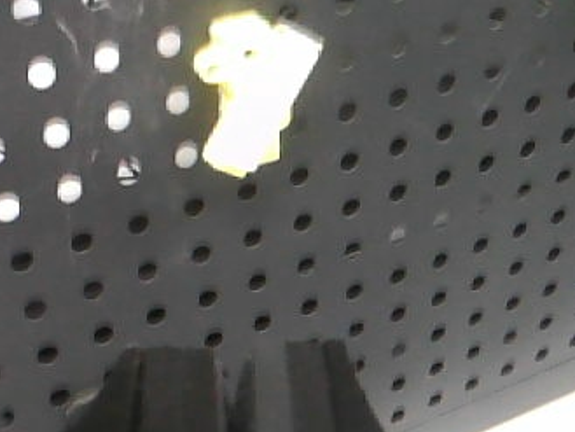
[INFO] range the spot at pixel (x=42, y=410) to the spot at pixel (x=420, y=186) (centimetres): 12.7
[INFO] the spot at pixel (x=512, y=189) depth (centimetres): 28.0
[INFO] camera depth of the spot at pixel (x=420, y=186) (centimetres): 26.2
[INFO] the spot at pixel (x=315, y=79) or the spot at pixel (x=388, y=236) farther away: spot at pixel (x=388, y=236)
